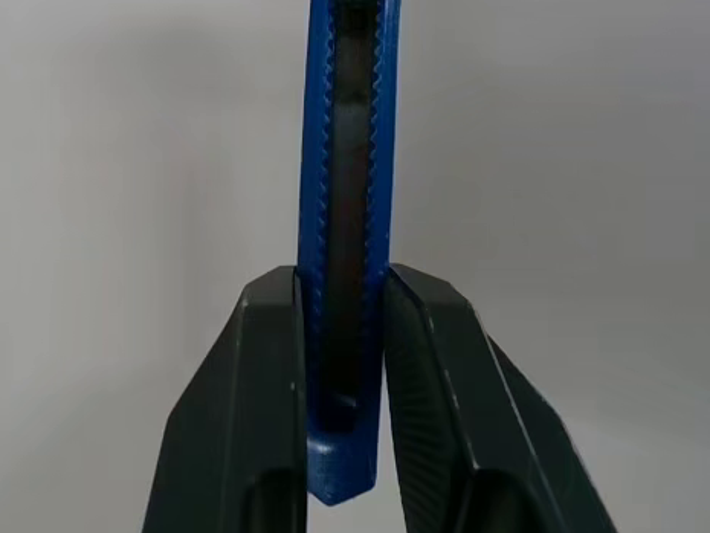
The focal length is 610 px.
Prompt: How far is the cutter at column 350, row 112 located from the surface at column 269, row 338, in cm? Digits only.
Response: 3.8

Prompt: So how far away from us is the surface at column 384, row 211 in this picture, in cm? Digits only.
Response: 9.2

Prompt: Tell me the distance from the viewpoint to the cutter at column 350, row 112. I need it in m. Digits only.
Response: 0.091

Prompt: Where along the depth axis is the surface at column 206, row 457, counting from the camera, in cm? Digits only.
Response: 6.0

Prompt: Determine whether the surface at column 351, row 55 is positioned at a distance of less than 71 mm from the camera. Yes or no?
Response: No

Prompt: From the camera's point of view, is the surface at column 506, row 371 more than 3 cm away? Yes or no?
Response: Yes

